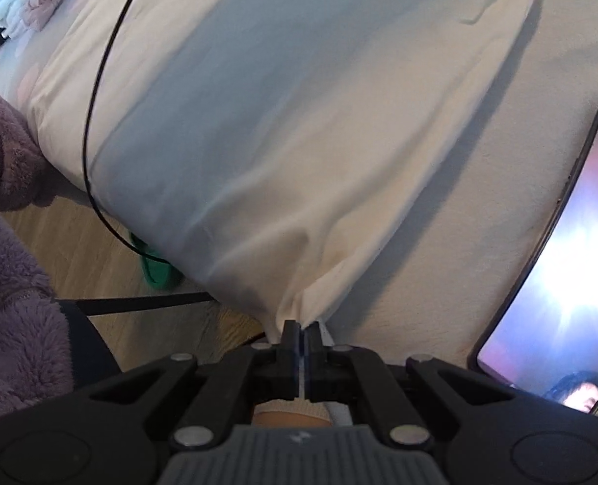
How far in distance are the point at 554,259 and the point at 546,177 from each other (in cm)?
3.7

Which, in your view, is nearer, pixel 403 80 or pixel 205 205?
pixel 403 80

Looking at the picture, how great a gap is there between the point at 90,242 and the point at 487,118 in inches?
42.74

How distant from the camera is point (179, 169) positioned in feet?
0.705

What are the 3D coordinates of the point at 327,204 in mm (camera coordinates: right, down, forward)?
(13, -18, 174)

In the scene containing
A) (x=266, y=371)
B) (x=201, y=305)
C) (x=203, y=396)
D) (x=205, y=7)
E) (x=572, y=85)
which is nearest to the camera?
(x=203, y=396)

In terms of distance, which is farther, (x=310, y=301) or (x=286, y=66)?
(x=286, y=66)

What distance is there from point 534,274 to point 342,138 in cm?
11.0

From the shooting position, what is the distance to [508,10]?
147 mm

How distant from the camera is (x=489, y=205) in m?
0.144

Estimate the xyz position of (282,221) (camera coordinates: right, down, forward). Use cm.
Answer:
(-0.8, -1.0, 18.2)

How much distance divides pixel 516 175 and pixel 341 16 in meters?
0.131

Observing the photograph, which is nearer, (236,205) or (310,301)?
(310,301)

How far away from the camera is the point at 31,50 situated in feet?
1.307

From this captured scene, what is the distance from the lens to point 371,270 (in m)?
0.164

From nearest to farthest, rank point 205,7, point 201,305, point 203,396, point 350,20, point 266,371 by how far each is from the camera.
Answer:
1. point 203,396
2. point 266,371
3. point 350,20
4. point 205,7
5. point 201,305

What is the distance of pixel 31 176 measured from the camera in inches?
13.65

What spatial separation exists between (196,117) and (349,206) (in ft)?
0.380

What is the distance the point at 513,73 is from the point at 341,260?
0.420 ft

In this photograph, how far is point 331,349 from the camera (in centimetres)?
10.4

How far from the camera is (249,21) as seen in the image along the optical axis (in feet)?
0.689

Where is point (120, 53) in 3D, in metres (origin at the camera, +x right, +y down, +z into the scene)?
(-0.159, -0.168, 0.269)

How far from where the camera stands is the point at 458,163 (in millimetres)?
152
